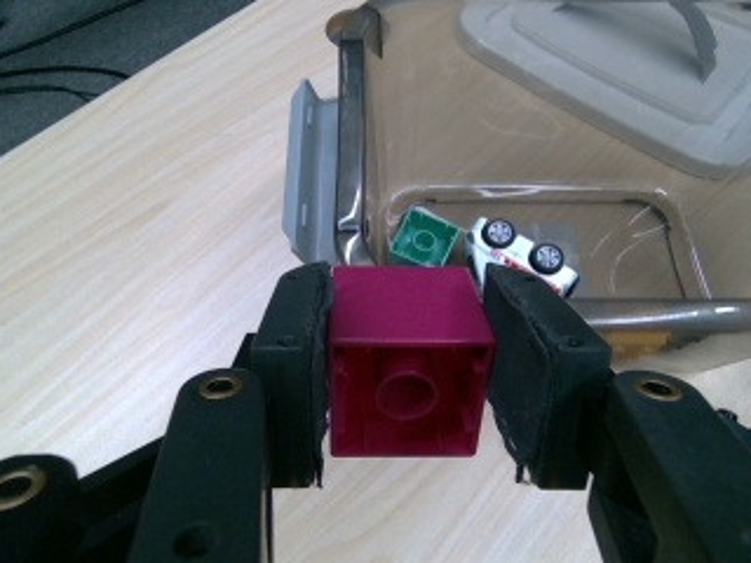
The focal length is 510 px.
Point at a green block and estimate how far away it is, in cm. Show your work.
Pixel: (423, 240)
Endpoints: (400, 229), (450, 254)
Size in the image = √((450 − 400)² + (254 − 229)²) = 56 px
True size ≈ 3.3 cm
Distance from the camera = focal length × true size ÷ size in the image = 510 × 3.3 ÷ 56 = 30.1 cm
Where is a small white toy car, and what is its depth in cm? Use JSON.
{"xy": [519, 249], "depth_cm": 26.7}
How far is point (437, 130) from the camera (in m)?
0.363
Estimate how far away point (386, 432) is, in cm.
9.7
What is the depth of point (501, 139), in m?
0.358
